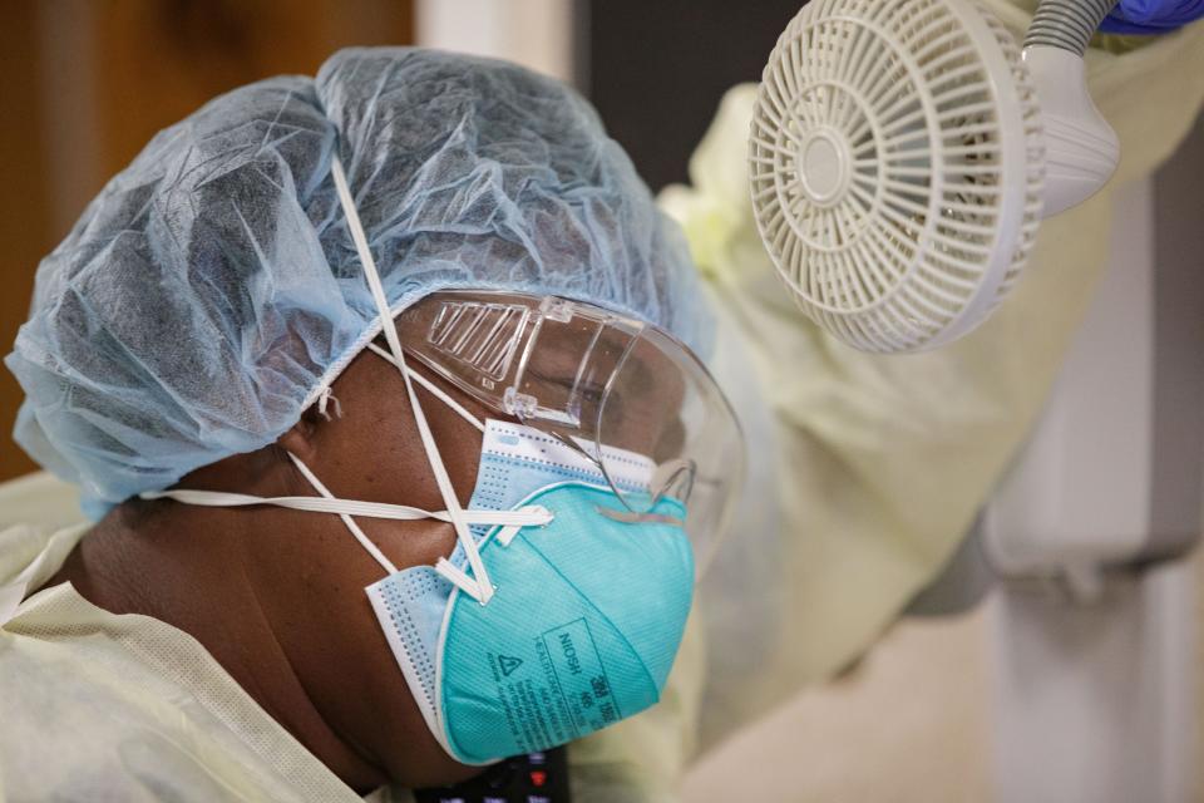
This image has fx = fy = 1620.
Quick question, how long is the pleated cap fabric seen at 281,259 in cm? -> Roughly 25.7 centimeters.
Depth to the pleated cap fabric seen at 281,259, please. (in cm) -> That's 63.0 centimeters.
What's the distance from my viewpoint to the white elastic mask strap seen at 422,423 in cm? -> About 64.5 centimeters from the camera.
